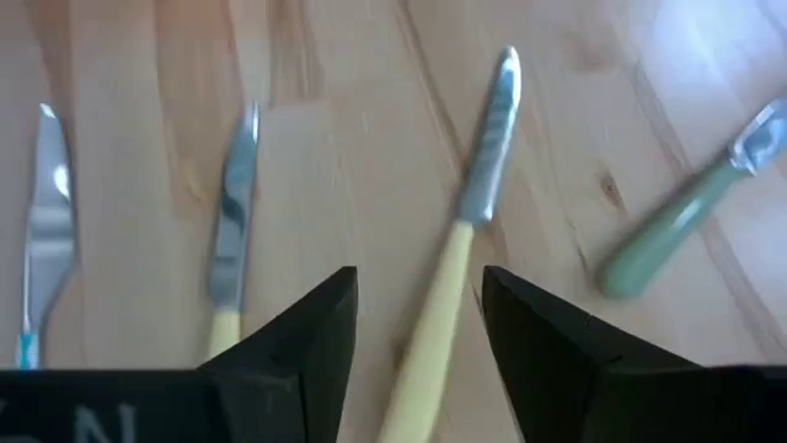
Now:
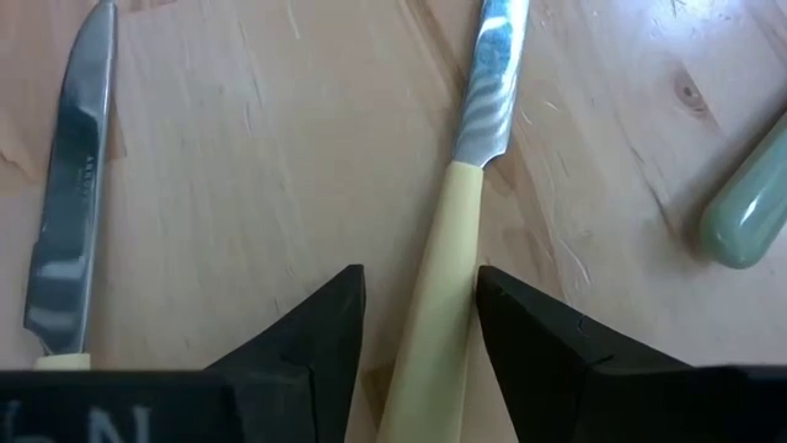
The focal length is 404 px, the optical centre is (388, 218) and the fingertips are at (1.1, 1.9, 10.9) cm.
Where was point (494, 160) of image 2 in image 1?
[483, 222]
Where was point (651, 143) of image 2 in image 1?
[582, 218]
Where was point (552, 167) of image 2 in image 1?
[518, 231]
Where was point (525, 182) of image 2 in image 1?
[500, 239]
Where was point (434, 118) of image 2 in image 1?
[447, 192]
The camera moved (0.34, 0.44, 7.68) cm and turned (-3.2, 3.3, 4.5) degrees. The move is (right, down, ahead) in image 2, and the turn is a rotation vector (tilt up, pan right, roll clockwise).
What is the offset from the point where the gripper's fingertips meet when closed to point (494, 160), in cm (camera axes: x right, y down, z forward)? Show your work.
Match in image 1: (483, 222)
Lens distortion: small
With the camera's turn undone = (483, 222) rotated by (3.2, -3.3, -4.5) degrees = (458, 193)
Parallax in x = 458 − 494 = -36 px
Pixels from centre = 458 − 388 = 70 px
Depth = (focal length × move right − pixels from centre × move ahead) ÷ parallax = (404 × 0.34 − 70 × 7.68) ÷ (-36) = (137.36 − 537.6) ÷ (-36) = -400.24 ÷ (-36) = 11.1 cm
Right of the camera = (x − centre x) × depth ÷ focal length = (494 − 388) × 11.1 ÷ 404 = 2.9 cm
Down from the camera = (y − centre y) × depth ÷ focal length = (160 − 218) × 11.1 ÷ 404 = -1.6 cm
From the fingertips = (right, down, depth) − fingertips = (2.9, -1.6, 11.1) − (1.1, 1.9, 10.9) = (1.8, -3.5, 0.2) cm
Would the fingertips close on that exact spot? no
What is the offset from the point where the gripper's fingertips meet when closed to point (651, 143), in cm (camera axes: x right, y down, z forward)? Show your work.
Match in image 1: (582, 218)
Lens distortion: small
With the camera's turn undone = (582, 218) rotated by (3.2, -3.3, -4.5) degrees = (553, 182)
Parallax in x = 553 − 651 = -98 px
Pixels from centre = 553 − 388 = 165 px
Depth = (focal length × move right − pixels from centre × move ahead) ÷ parallax = (404 × 0.34 − 165 × 7.68) ÷ (-98) = (137.36 − 1267.2) ÷ (-98) = -1129.84 ÷ (-98) = 11.5 cm
Right of the camera = (x − centre x) × depth ÷ focal length = (651 − 388) × 11.5 ÷ 404 = 7.5 cm
Down from the camera = (y − centre y) × depth ÷ focal length = (143 − 218) × 11.5 ÷ 404 = -2.1 cm
From the fingertips = (right, down, depth) − fingertips = (7.5, -2.1, 11.5) − (1.1, 1.9, 10.9) = (6.4, -4.0, 0.6) cm
Would the fingertips close on that exact spot? no
